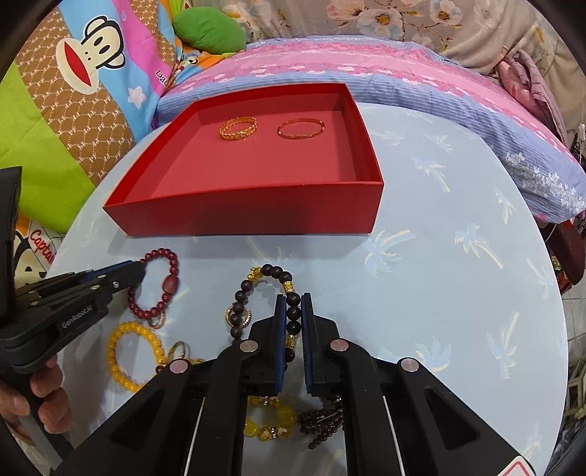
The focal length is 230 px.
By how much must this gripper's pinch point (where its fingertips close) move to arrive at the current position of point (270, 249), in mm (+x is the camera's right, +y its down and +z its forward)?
(-19, -34, 40)

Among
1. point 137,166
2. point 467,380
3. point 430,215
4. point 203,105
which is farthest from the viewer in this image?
point 203,105

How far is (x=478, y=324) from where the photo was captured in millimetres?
114

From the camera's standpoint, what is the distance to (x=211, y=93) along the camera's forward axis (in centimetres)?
37.3

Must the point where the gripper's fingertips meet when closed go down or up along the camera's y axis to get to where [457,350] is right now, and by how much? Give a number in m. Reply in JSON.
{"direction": "down", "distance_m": 0.032}

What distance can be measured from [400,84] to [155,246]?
45.5 cm

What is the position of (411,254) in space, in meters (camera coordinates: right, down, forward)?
(0.087, 0.006, 0.153)

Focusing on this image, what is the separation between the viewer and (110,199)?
163 millimetres

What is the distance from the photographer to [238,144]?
26.5 cm

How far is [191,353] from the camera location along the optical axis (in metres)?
0.131

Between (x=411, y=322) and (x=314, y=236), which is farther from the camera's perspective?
(x=314, y=236)

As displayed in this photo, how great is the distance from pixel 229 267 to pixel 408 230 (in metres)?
0.142

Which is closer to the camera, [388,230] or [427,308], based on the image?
[427,308]

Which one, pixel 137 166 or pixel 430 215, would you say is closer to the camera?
pixel 430 215

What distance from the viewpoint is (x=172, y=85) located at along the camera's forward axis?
44.3 centimetres

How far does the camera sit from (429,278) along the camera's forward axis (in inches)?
5.54

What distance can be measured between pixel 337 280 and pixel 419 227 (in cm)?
8.4

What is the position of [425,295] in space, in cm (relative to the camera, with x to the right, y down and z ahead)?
(9.0, 3.4, 13.4)

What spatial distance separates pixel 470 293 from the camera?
128mm

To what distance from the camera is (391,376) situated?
0.065 metres

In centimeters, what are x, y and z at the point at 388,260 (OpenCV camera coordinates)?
(6.7, 1.0, 15.3)

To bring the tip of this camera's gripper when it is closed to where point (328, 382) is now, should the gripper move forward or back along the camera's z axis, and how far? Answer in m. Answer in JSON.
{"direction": "back", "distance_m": 0.063}

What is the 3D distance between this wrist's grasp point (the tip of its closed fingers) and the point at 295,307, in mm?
8

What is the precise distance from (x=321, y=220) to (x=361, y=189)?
0.125ft

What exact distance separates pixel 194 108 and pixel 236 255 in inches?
11.05

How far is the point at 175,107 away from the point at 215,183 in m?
0.366

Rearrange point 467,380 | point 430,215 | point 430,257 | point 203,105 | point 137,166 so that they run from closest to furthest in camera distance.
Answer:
point 467,380 < point 430,257 < point 430,215 < point 137,166 < point 203,105
